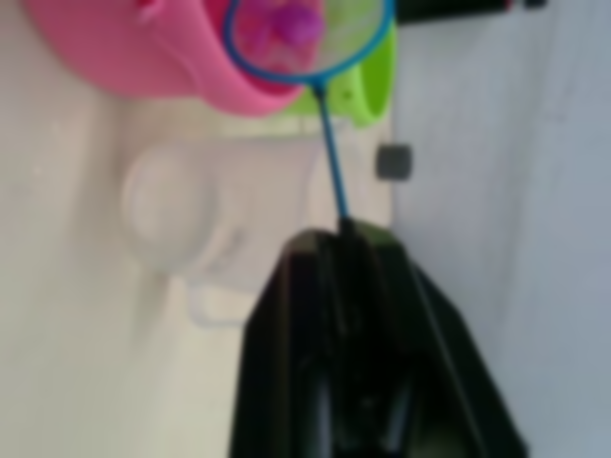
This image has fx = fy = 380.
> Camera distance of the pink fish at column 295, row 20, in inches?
6.4 inches
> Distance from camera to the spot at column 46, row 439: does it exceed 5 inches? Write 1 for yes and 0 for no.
1
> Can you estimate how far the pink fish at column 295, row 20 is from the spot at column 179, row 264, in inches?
5.0 inches
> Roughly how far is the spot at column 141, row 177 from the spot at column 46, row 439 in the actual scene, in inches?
5.0 inches
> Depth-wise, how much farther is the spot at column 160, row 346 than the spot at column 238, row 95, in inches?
2.3 inches
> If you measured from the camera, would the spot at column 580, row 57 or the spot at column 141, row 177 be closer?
The spot at column 141, row 177
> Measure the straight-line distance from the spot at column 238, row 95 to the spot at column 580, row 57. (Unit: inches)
24.3 inches
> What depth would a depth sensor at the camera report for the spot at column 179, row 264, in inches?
7.5 inches
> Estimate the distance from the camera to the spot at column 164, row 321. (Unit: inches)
8.6 inches
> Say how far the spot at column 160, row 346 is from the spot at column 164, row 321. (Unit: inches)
0.6 inches
